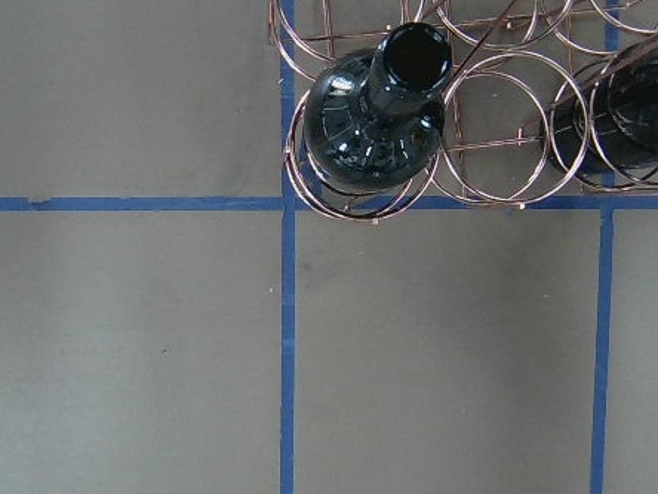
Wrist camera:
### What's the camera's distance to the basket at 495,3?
Close to 509 mm.

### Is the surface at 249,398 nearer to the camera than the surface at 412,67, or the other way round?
That would be the surface at 412,67.

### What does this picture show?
Dark glossy bottles sit in a copper-coloured wire rack on a grey surface marked with blue lines.

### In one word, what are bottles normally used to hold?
Liquid

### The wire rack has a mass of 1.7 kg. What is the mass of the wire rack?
The wire rack has a mass of 1.7 kg.

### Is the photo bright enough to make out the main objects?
Yes, the lighting is good enough to see them clearly.

